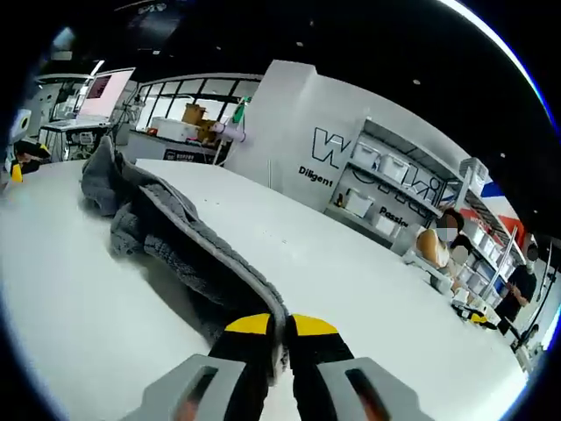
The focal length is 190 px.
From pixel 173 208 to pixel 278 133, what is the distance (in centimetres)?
254.5

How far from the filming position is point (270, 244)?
38.3 cm

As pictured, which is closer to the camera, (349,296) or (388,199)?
(349,296)

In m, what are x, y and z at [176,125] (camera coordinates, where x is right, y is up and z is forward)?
(-1.220, 1.167, 1.680)

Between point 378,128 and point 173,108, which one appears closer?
point 378,128

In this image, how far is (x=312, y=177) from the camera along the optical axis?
100.07 inches

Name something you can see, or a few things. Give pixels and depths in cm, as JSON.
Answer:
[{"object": "grey towel", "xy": [175, 238], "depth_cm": 16.5}, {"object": "white wall", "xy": [299, 123], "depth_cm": 239.9}]

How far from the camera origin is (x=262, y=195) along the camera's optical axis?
2.579 ft

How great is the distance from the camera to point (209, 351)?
12.8cm

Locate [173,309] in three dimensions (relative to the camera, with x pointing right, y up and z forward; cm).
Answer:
(-10.8, -8.3, 14.9)

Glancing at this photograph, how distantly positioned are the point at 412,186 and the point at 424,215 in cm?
46.2

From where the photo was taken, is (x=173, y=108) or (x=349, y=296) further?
(x=173, y=108)

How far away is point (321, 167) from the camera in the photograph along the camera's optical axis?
2472mm

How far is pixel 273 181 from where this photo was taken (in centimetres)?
269.3

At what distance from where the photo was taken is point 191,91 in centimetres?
337.8

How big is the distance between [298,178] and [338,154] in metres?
0.68

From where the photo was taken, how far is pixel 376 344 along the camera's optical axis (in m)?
0.20

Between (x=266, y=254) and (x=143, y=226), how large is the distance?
0.22m
